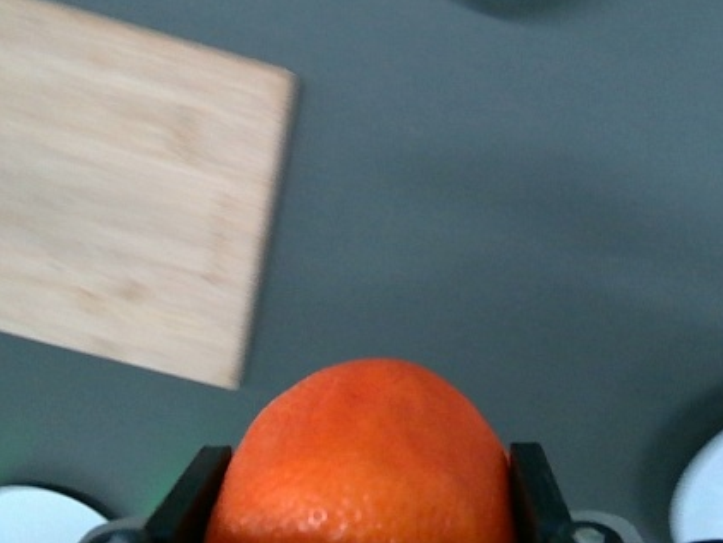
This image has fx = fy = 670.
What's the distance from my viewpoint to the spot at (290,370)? 0.505 m
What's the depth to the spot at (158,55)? 0.396 m
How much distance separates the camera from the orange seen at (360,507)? 0.119 m
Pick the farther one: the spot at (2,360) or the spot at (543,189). the spot at (2,360)
